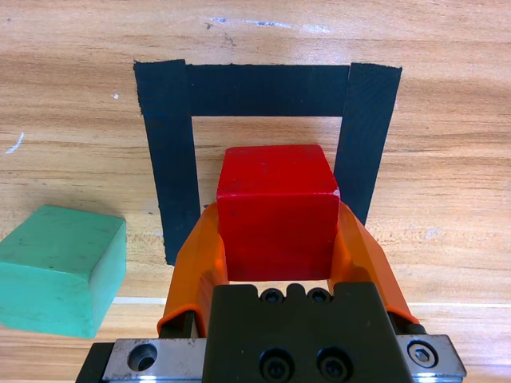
If you sort the teal-green cube at (62, 259) and the red cube at (279, 195) by x ascending, which is at index 0, the teal-green cube at (62, 259) or the red cube at (279, 195)?
A) the teal-green cube
B) the red cube
A)
If y coordinates were measured upward from the bottom edge of the photo, which of the red cube at (279, 195) or the teal-green cube at (62, 259) would have the larger y?
A) the red cube
B) the teal-green cube
A)
If this photo were cropped to just its left half, would most of the teal-green cube at (62, 259) survive the crop?
A) no
B) yes
B)
